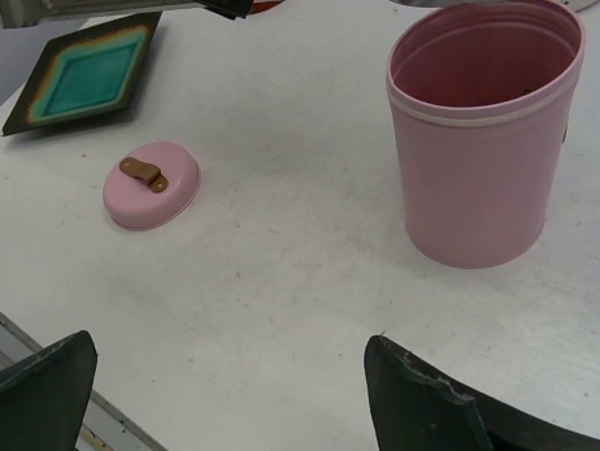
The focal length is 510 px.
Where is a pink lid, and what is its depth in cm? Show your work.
Location: (143, 195)
Endpoints: (115, 221), (185, 151)
Size in the image = √((185 - 115)² + (221 - 151)²) = 99 px
Physical size ≈ 10.4 cm
Depth = focal length · physical size / size in the image = 510 · 10.4 / 99 = 53.6 cm
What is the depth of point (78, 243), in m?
0.557
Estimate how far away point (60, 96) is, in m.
0.711
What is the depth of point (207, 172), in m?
0.547
